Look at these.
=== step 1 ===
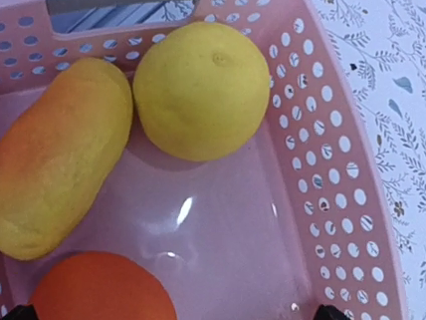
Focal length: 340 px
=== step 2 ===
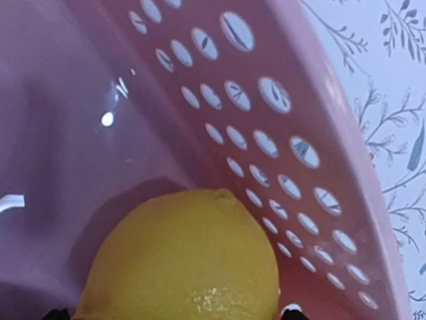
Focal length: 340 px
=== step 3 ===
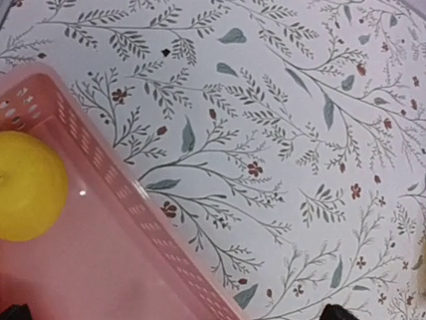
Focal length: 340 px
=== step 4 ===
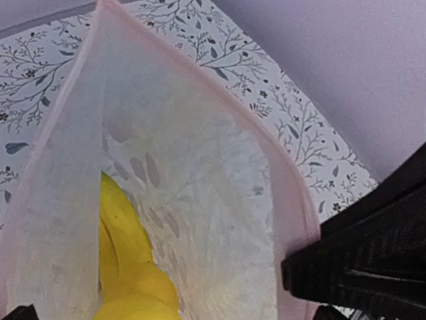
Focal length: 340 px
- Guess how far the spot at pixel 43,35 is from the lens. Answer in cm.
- approx. 50.3 cm
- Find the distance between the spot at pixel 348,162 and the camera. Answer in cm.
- approx. 64.3 cm
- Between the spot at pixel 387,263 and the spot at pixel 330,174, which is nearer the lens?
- the spot at pixel 387,263
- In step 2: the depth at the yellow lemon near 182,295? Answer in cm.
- approx. 7.7 cm
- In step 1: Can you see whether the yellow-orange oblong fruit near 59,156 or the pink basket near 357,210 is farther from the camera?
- the pink basket
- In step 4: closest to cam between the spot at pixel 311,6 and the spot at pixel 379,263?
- the spot at pixel 379,263
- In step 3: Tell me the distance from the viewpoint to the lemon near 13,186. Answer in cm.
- approx. 17.6 cm
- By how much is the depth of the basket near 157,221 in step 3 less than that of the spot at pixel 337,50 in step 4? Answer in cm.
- 44.6 cm
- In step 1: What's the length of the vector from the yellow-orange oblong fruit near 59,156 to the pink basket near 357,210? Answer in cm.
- approx. 15.8 cm
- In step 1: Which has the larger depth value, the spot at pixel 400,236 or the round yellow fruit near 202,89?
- the spot at pixel 400,236
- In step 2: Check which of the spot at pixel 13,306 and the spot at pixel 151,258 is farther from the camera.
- the spot at pixel 13,306
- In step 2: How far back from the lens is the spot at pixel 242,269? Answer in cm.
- approx. 8.2 cm
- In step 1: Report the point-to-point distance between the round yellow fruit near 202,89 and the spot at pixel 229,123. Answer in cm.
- approx. 2.1 cm
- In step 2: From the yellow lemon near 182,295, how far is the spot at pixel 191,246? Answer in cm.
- approx. 1.2 cm
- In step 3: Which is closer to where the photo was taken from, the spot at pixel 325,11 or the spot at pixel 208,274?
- the spot at pixel 208,274
